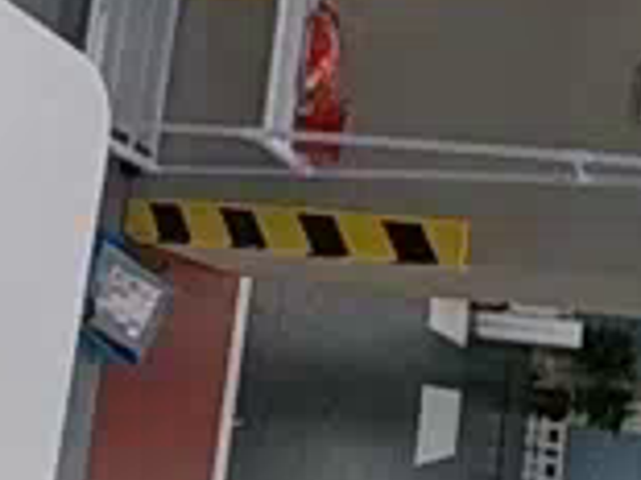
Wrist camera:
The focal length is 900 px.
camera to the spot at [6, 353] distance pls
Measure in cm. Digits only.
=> 41.8
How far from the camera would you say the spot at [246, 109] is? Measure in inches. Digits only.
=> 82.1
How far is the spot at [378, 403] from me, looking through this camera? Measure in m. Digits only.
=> 5.212
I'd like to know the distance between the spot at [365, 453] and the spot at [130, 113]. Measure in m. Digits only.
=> 3.341
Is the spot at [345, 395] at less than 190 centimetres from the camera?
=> No
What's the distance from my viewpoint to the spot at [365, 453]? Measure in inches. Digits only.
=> 196.9
